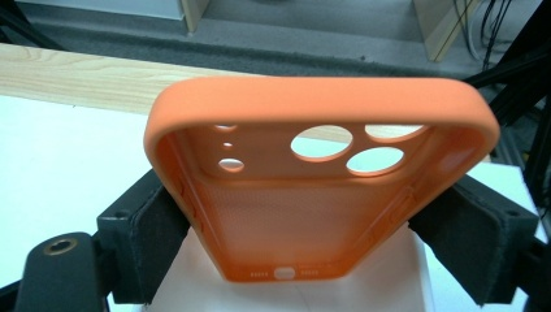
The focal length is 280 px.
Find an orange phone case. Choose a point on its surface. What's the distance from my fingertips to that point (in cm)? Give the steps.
Where the fingertips would meet: at (297, 172), depth ≈ 11.2 cm
Orange phone case: at (291, 213), depth ≈ 9.3 cm
Forward = object depth - fingertip depth = 9.3 - 11.2 = -1.9 cm
Right of the fingertips ≈ -0.3 cm
Down from the fingertips ≈ 1.3 cm
Distance = √(forward² + right² + down²) = √((-1.9)² + (-0.3)² + 1.3²) = 2.3 cm
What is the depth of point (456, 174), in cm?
6.5
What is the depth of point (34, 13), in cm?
138.0
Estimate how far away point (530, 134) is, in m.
1.05
